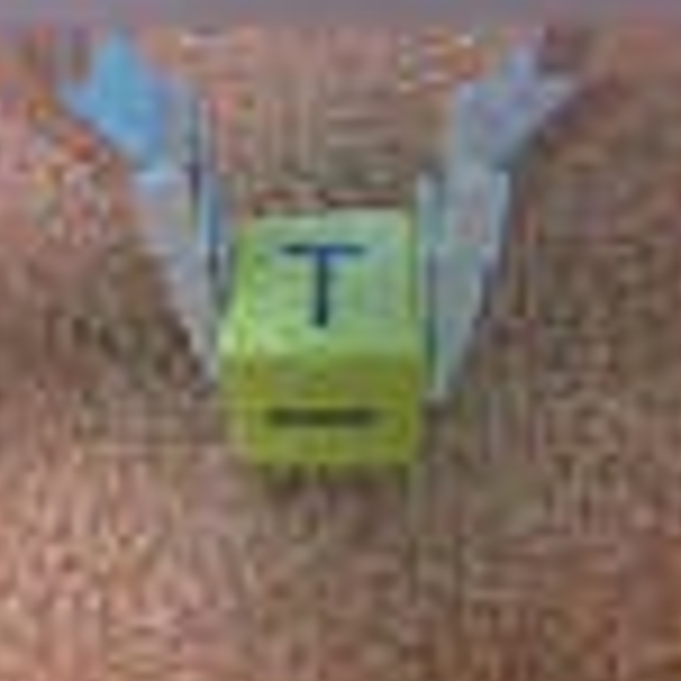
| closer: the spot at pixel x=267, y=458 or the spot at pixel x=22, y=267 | The spot at pixel x=267, y=458. |
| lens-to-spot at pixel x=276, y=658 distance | 18.0 centimetres. |
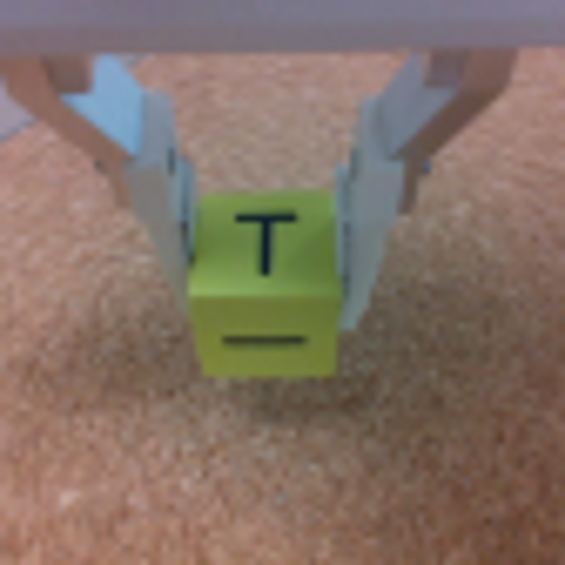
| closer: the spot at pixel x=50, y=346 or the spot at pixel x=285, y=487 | The spot at pixel x=285, y=487. |
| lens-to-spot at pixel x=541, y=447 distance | 20.8 centimetres. |
